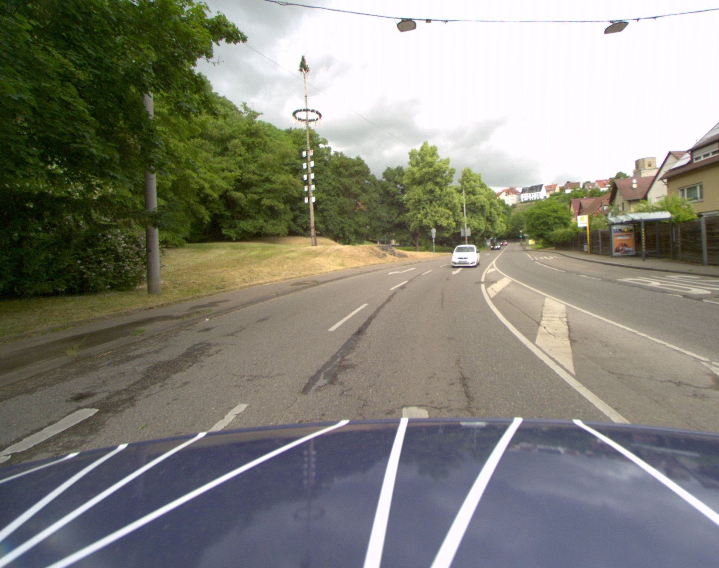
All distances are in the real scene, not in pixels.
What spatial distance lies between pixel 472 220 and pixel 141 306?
174ft

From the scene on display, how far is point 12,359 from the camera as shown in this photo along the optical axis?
6.38 meters

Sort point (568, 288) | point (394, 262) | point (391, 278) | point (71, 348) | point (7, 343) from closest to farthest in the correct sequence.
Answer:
1. point (71, 348)
2. point (7, 343)
3. point (568, 288)
4. point (391, 278)
5. point (394, 262)

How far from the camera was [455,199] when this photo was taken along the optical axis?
41.2 meters

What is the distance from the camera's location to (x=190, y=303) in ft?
36.0

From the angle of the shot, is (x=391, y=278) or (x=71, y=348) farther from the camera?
(x=391, y=278)

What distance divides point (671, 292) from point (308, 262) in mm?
18333

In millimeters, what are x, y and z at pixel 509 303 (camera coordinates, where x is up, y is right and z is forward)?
(-544, 4162, 8898)

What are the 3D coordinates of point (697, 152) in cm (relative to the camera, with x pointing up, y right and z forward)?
(1061, 2762, 2303)

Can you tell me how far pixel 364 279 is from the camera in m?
17.0

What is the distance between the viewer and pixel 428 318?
767 centimetres

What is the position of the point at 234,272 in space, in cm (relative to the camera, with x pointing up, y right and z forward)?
(58, -561, 1655)

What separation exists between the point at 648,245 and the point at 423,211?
2697cm

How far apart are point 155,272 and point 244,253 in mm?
14897

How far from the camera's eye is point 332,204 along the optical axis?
5504 cm

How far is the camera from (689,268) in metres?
12.7

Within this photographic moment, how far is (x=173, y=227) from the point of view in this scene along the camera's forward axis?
931 cm

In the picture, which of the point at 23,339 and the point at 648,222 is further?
the point at 648,222

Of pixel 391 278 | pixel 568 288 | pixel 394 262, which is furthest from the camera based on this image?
pixel 394 262

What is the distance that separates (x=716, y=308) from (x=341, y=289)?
11236mm

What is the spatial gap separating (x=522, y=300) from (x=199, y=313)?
8.77m

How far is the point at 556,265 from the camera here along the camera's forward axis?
20535 mm

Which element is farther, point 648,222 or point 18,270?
point 648,222
